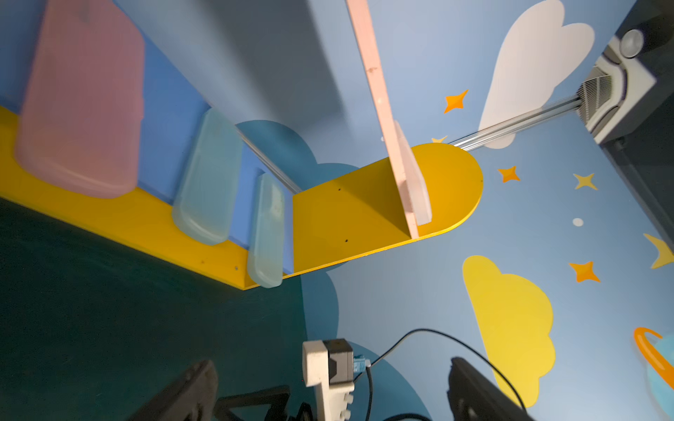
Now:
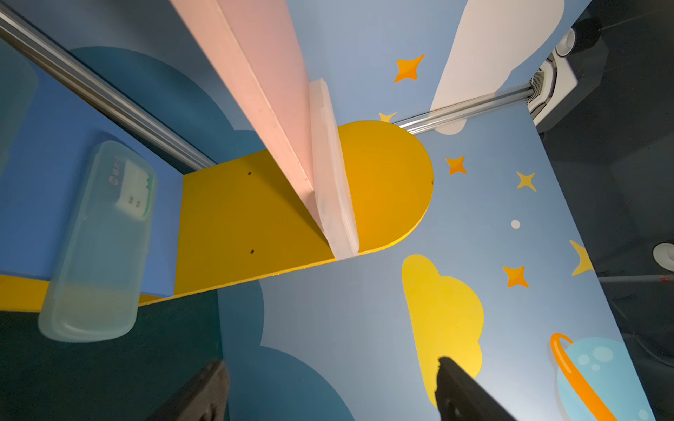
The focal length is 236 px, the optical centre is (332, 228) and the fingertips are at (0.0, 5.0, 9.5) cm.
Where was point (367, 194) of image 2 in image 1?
[431, 193]
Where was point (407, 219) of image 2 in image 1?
[464, 207]
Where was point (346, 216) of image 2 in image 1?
[425, 194]
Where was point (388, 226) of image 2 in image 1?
[450, 212]
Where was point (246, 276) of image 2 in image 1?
[344, 256]
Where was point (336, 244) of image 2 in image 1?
[418, 211]
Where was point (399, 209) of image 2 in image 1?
[457, 200]
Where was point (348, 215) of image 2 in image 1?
[426, 194]
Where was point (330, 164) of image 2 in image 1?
[413, 164]
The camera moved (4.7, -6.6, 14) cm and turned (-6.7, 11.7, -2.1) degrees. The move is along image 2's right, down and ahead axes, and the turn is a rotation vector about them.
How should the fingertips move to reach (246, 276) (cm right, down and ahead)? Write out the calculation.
In image 1: (344, 256)
Lens distortion: small
With the camera's turn undone = (344, 256) rotated by (6.7, -11.7, 2.1) degrees = (295, 228)
Shift in x = 295 − 246 = 49 px
Pixels from centre = 295 − 332 = -37 px
Depth = (focal length × move right − pixels from centre × move ahead) ÷ shift = (236 × 4.7 − (-37) × 14) ÷ 49 = (1109.2 − (-518)) ÷ 49 = 1627.2 ÷ 49 = 33.2 cm
Right of the camera ≈ -12.0 cm
Down from the camera ≈ 6.3 cm
From the fingertips = (right, down, depth) − fingertips = (-12.0, 6.3, 33.2) − (0.0, 5.0, 9.5) = (-12.0, 1.3, 23.7) cm
Between the fingers? no
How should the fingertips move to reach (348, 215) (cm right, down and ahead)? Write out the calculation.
In image 1: (426, 194)
Lens distortion: small
With the camera's turn undone = (426, 194) rotated by (6.7, -11.7, 2.1) degrees = (377, 171)
Shift in y = 171 − 215 = -44 px
Pixels from centre = 171 − 228 = -57 px
Depth = (focal length × move down − pixels from centre × move ahead) ÷ shift = (236 × (-6.6) − (-57) × 14) ÷ (-44) = (-1557.6 − (-798)) ÷ (-44) = -759.6 ÷ (-44) = 17.3 cm
Right of the camera = (x − centre x) × depth ÷ focal length = (348 − 332) × 17.3 ÷ 236 = 1.2 cm
Down from the camera = (y − centre y) × depth ÷ focal length = (215 − 228) × 17.3 ÷ 236 = -1.0 cm
From the fingertips = (right, down, depth) − fingertips = (1.2, -1.0, 17.3) − (0.0, 5.0, 9.5) = (1.2, -6.0, 7.8) cm
Between the fingers? no
